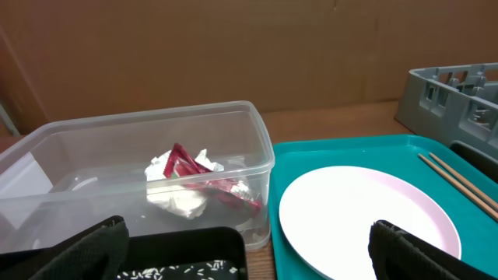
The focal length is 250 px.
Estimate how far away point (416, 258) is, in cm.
7.0
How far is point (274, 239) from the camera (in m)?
0.277
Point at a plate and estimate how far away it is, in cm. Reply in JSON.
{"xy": [339, 197], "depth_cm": 33.5}
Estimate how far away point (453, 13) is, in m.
0.546
